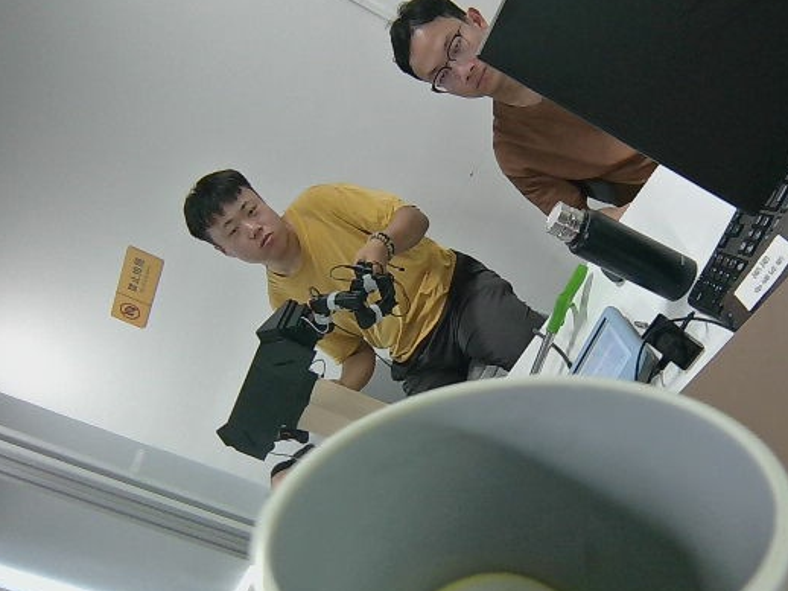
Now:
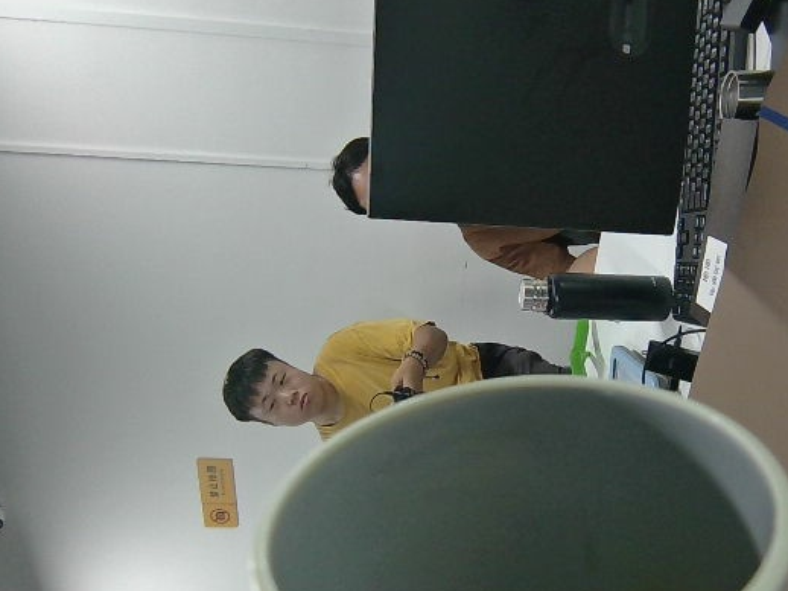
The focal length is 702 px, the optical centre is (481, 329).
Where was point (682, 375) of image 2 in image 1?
[675, 358]
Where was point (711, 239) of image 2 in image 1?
[779, 239]
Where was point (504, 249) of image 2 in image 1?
[527, 171]
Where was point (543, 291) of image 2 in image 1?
[576, 223]
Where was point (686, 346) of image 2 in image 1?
[691, 332]
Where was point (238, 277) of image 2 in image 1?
[243, 85]
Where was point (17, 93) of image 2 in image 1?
out of view
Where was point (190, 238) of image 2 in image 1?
[212, 23]
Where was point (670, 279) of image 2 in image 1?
[699, 264]
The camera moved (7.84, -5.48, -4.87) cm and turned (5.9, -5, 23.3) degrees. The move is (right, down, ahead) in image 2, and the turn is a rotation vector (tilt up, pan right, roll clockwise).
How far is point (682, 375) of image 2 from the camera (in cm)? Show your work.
Match in image 1: (675, 358)
Lens distortion: small
Without the rotation = (675, 358) rotated by (-5.9, 5, -23.3) degrees = (752, 336)
Shift in x = 752 - 682 = 70 px
Pixels from centre = 752 - 481 = 271 px
Depth = (focal length × move right - pixels from centre × move ahead) / shift = (702 × 7.84 - 271 × (-4.87)) / 70 = (5503.68 - (-1319.77)) / 70 = 6823.45 / 70 = 97.5 cm
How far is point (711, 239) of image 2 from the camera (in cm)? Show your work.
Match in image 1: (779, 239)
Lens distortion: small
Without the rotation = (779, 239) rotated by (-5.9, 5, -23.3) degrees = (799, 183)
Shift in x = 799 - 711 = 88 px
Pixels from centre = 799 - 481 = 318 px
Depth = (focal length × move right - pixels from centre × move ahead) / shift = (702 × 7.84 - 318 × (-4.87)) / 88 = (5503.68 - (-1548.66)) / 88 = 7052.34 / 88 = 80.1 cm
